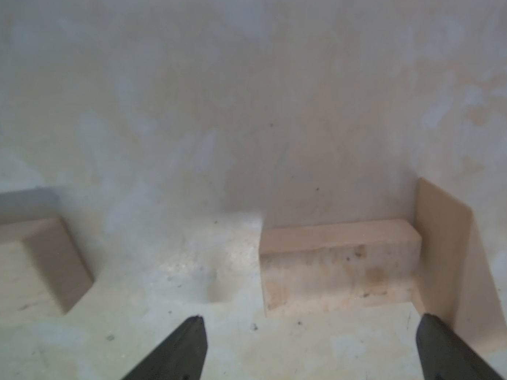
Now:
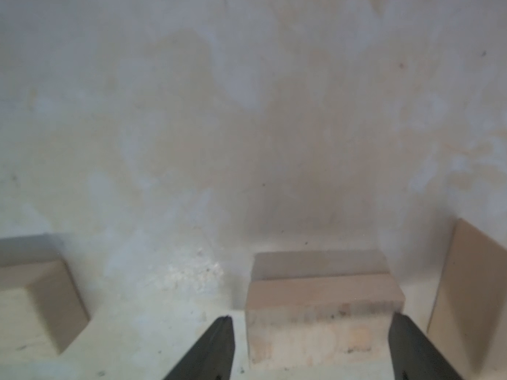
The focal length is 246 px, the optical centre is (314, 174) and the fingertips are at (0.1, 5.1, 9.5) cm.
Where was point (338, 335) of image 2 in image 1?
[354, 278]
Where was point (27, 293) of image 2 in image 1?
[24, 247]
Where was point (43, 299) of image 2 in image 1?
[42, 255]
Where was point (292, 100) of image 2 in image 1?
[300, 30]
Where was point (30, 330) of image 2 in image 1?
[31, 287]
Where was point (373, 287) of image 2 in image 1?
[388, 229]
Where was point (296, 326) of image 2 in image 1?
[311, 269]
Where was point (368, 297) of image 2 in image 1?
[384, 238]
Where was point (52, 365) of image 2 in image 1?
[58, 331]
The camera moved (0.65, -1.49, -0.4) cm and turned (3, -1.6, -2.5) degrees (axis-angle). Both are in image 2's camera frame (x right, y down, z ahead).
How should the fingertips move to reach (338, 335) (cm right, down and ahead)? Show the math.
Same point in image 1: (354, 278)
Lens distortion: small, but non-square pixels can throw off triangulation
Depth by eye ≈ 8.8 cm
Right of the camera ≈ 0.9 cm
Down from the camera ≈ 5.3 cm
Offset = (right, down, depth) - fingertips = (0.9, 5.3, 8.8) - (0.1, 5.1, 9.5) = (0.8, 0.2, -0.7) cm
Would the fingertips close on that exact spot? yes
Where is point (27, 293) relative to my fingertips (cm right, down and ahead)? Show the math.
Same point in image 1: (24, 247)
Lens distortion: small
Corrected for the turn = (24, 247) rotated by (-3, 1.6, 2.5) degrees = (33, 246)
Shift in y = 246 - 293 = -47 px
Pixels from centre = 246 - 174 = 72 px
Depth = (focal length * move down - pixels from centre * move ahead) / shift = (246 * (-1.49) - 72 * (-0.4)) / (-47) = (-366.54 - (-28.8)) / (-47) = -337.74 / (-47) = 7.2 cm
Right of the camera ≈ -8.4 cm
Down from the camera ≈ 3.2 cm
Offset = (right, down, depth) - fingertips = (-8.4, 3.2, 7.2) - (0.1, 5.1, 9.5) = (-8.5, -1.9, -2.3) cm
Would the fingertips close on that exact spot? no
